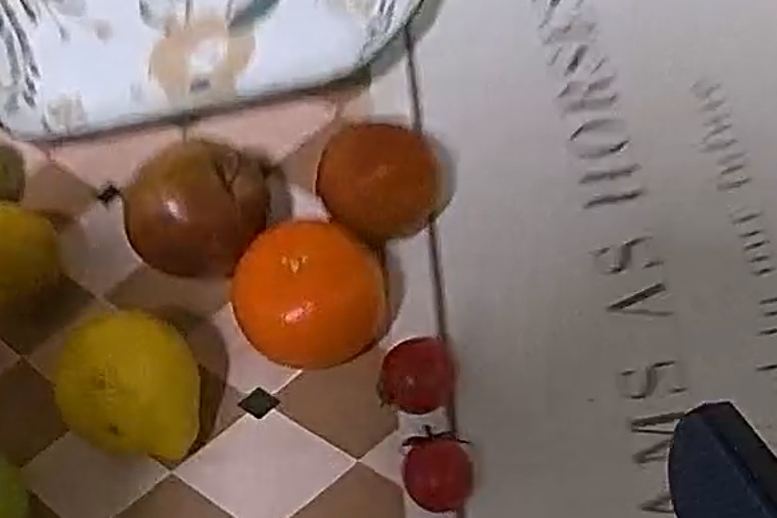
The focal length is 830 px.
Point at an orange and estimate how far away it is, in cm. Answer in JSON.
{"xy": [313, 304], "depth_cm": 32.8}
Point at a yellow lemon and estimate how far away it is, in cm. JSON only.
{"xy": [127, 371], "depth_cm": 32.1}
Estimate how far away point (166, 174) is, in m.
0.36
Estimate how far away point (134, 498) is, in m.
0.34
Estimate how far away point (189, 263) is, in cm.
35.4
